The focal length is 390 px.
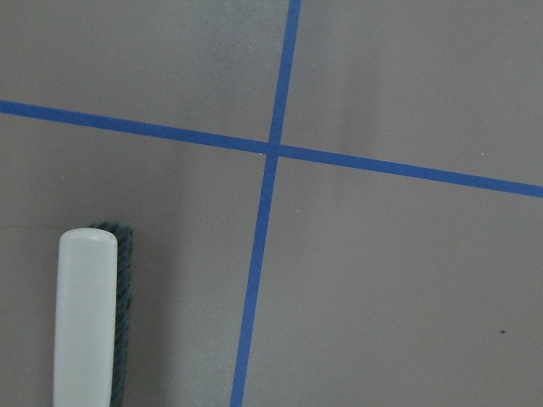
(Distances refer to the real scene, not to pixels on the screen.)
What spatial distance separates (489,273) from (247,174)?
235 mm

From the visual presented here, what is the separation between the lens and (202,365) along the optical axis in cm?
32.6

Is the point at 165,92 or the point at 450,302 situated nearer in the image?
the point at 165,92

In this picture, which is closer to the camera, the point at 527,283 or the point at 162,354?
the point at 162,354

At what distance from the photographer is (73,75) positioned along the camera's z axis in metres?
0.31

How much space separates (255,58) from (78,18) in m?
0.14

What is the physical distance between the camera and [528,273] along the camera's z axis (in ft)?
1.17

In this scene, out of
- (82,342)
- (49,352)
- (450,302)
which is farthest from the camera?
(450,302)

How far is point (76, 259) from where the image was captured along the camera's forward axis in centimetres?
26.3

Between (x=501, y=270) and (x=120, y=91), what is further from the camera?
(x=501, y=270)

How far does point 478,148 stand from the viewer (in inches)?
13.79

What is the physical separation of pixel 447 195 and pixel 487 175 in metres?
0.04

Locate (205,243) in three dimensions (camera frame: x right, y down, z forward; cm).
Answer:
(-5.5, 3.4, 32.5)

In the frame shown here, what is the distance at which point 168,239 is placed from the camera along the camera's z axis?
12.68 inches

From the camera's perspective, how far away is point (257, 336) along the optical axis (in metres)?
0.33

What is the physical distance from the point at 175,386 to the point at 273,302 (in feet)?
0.35

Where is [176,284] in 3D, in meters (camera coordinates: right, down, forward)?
(-0.079, 0.068, 0.323)

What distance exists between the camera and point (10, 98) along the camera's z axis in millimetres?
307

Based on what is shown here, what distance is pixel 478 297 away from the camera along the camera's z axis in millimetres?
351

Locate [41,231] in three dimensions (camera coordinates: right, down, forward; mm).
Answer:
(-183, 23, 312)

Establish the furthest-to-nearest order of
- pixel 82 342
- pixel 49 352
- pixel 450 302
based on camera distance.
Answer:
pixel 450 302, pixel 49 352, pixel 82 342

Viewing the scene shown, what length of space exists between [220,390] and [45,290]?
0.16m

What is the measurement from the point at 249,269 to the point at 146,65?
0.19m
